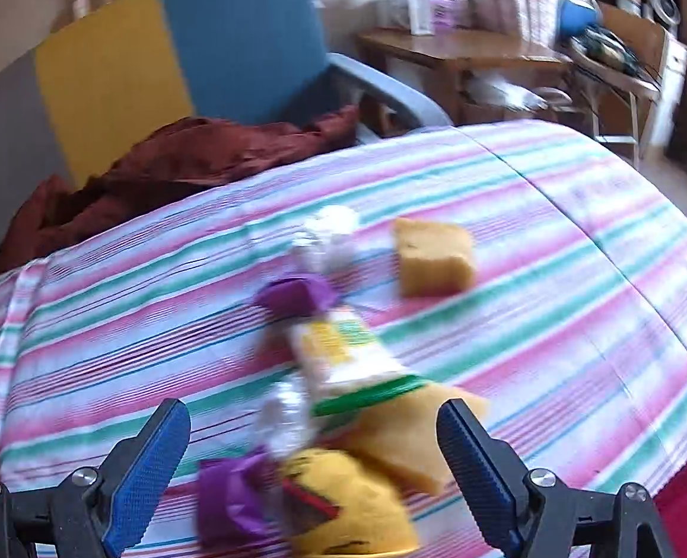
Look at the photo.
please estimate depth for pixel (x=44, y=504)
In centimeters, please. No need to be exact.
It's roughly 5cm from the lens.
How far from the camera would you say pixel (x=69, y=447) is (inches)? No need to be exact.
8in or so.
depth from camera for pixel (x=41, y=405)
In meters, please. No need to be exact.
Pixel (x=41, y=405) sits about 0.24m away.
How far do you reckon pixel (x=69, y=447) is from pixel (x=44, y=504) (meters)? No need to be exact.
Best guess: 0.24m.
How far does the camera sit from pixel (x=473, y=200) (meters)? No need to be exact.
Looks like 0.38m.
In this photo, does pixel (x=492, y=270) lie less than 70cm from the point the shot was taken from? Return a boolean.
True
